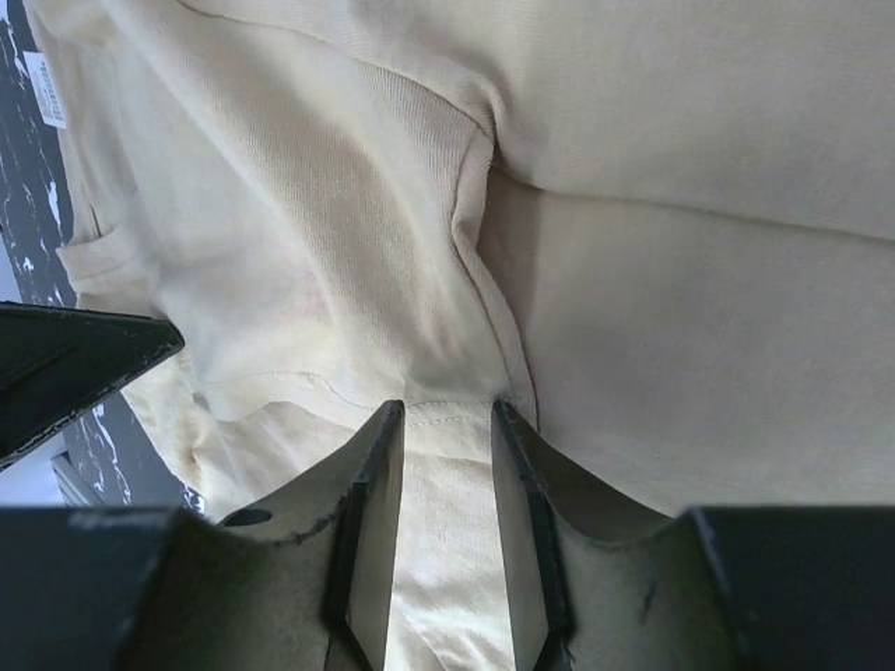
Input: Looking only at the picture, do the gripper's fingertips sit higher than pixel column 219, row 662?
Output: Yes.
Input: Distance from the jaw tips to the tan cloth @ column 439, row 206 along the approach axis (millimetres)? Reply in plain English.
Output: 29 mm in the pointing direction.
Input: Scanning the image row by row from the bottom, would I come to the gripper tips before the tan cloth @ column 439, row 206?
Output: Yes.
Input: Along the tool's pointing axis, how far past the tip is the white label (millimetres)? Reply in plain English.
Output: Approx. 179 mm.
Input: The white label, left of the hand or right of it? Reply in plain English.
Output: Easy: left.
